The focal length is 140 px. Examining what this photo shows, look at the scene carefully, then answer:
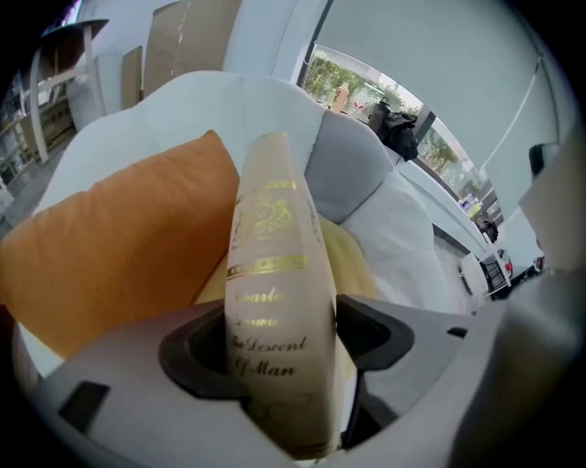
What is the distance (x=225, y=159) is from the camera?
0.211 m

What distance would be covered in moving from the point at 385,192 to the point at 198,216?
1.333ft

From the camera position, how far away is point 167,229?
0.377 feet

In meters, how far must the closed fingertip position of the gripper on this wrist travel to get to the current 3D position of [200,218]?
0.144

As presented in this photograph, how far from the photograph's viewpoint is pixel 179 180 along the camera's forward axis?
0.420ft

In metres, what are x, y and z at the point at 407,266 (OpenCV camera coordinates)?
(0.240, 0.072, 0.234)

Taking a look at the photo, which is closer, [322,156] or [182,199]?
[182,199]

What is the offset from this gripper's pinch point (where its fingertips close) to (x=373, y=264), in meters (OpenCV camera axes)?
(0.170, 0.019, 0.166)

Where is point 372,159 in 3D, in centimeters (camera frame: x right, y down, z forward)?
(21.5, -19.7, 31.8)

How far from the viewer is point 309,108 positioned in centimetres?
29.1

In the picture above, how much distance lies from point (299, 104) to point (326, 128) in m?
0.094

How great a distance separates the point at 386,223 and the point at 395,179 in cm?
14.7

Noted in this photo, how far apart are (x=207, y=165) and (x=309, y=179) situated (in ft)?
0.792

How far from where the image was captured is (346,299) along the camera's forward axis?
72mm

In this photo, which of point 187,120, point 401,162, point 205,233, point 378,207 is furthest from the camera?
point 401,162

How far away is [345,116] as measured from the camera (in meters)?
0.311

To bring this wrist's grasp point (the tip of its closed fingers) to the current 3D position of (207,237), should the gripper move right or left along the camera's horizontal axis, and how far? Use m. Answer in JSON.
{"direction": "left", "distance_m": 0.117}

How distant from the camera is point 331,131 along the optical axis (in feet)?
1.014

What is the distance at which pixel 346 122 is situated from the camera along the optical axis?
0.308 meters

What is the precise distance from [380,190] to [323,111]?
0.889 feet

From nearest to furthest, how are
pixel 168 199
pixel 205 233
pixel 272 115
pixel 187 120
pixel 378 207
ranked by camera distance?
pixel 168 199 → pixel 205 233 → pixel 187 120 → pixel 272 115 → pixel 378 207

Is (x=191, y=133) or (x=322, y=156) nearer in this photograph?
(x=191, y=133)

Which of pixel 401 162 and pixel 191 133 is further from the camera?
pixel 401 162

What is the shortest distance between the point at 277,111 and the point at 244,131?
9.8cm

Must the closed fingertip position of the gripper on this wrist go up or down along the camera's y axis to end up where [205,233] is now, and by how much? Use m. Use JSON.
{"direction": "up", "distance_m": 0.052}

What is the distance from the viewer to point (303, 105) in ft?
0.934

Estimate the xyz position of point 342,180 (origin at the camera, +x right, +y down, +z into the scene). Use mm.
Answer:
(130, -134, 334)
